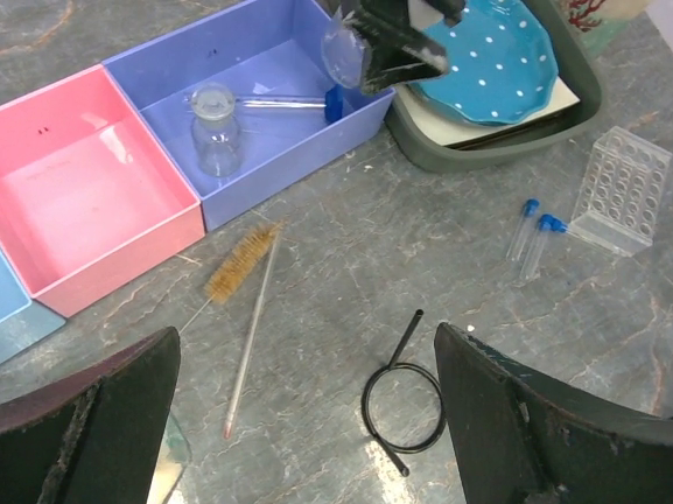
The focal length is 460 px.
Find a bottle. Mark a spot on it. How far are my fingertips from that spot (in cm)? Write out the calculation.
Where the fingertips would meet: at (307, 339), depth ≈ 14.9 cm
Bottle: at (216, 128), depth ≈ 40.7 cm
Ahead = object depth - fingertip depth = 40.7 - 14.9 = 25.8 cm
Right of the fingertips ≈ -8.4 cm
Down from the fingertips ≈ -15.5 cm
Distance = √(ahead² + right² + down²) = √(25.8² + (-8.4)² + (-15.5)²) = 31.2 cm
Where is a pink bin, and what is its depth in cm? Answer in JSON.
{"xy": [86, 204], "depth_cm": 44.2}
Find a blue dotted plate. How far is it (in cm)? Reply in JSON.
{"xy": [504, 75], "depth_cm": 51.0}
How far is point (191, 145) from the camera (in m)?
0.480
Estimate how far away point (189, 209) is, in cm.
38.2
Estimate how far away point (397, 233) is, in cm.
48.3
